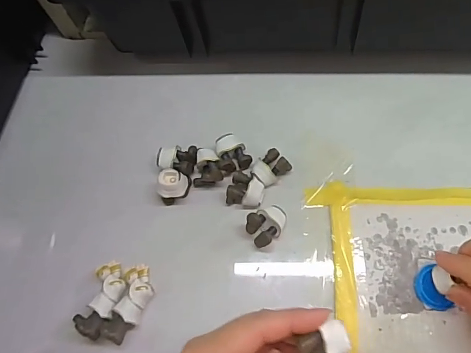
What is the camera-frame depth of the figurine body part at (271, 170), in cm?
32.6
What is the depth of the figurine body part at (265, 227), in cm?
30.5
